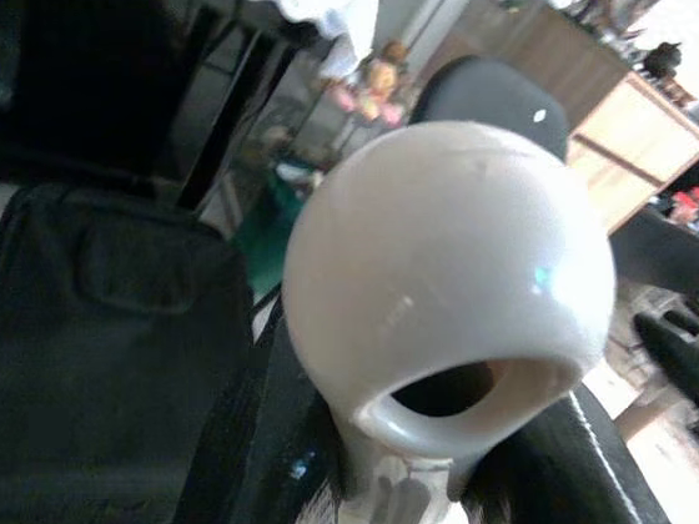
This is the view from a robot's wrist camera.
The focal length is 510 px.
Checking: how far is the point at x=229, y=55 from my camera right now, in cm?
87.1

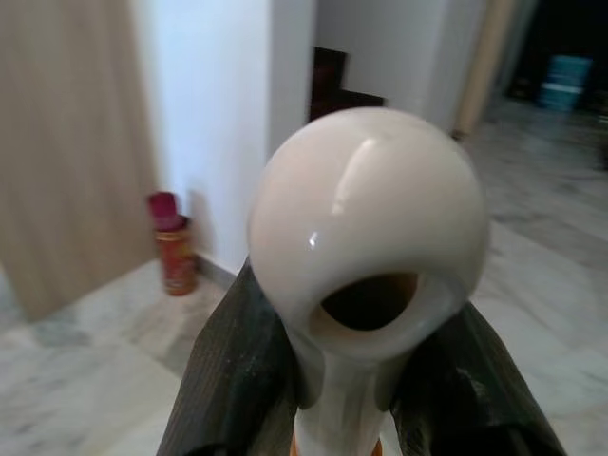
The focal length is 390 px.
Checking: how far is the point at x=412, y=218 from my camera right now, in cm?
5.6

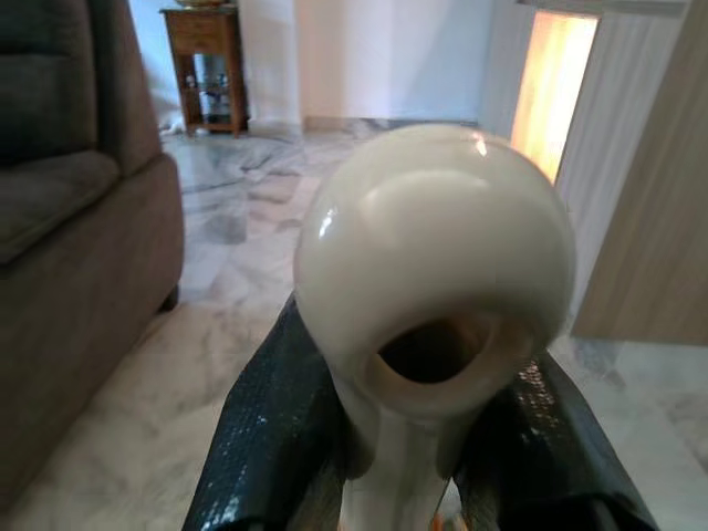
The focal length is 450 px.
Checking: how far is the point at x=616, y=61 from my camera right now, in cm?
108.1

